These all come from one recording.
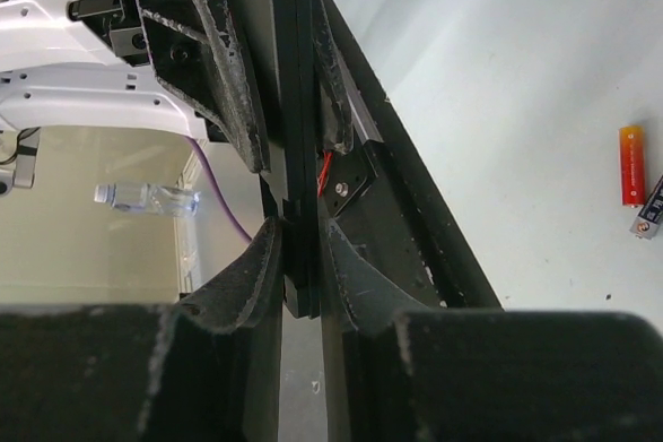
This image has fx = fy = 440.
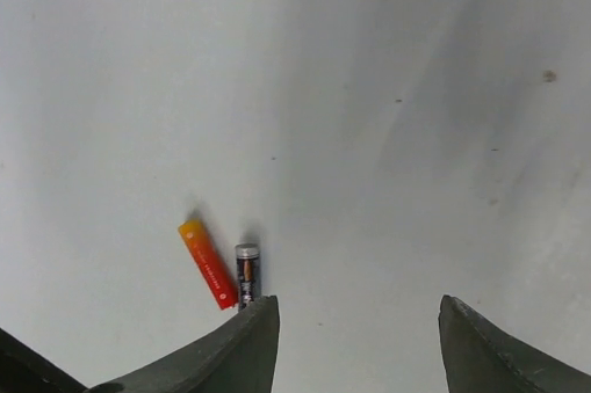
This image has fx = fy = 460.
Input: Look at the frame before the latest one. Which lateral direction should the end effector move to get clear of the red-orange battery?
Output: Left.
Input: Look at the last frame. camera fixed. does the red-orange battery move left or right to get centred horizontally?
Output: Right.
